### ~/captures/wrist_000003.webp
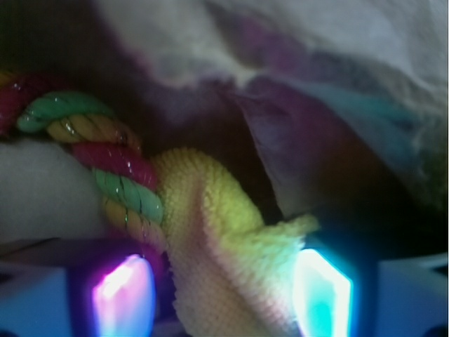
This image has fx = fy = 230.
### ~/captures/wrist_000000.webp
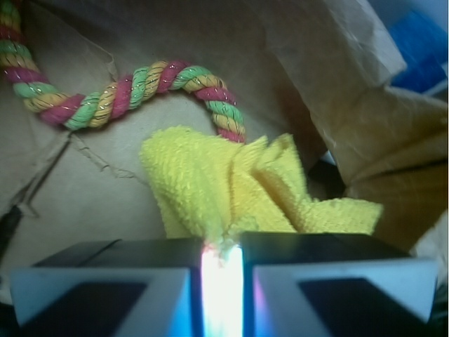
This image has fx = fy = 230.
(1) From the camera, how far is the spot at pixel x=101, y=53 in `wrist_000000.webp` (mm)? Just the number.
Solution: 136
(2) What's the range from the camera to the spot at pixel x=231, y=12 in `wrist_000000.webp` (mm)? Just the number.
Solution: 117
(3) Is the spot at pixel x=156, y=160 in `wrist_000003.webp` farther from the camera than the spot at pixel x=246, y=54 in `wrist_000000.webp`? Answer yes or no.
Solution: No
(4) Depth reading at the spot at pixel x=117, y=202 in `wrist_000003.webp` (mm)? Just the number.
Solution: 68
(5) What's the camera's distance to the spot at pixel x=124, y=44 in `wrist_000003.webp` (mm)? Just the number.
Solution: 66
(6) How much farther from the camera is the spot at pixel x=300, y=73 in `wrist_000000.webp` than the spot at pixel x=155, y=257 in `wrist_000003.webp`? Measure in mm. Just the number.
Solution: 45
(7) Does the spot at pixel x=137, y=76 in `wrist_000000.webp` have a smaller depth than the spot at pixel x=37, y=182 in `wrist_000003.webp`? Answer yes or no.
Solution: No
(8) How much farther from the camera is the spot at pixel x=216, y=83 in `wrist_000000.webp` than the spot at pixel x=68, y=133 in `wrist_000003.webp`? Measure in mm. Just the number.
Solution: 76
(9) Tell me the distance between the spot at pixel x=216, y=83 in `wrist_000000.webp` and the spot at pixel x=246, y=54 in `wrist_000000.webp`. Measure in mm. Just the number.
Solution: 24
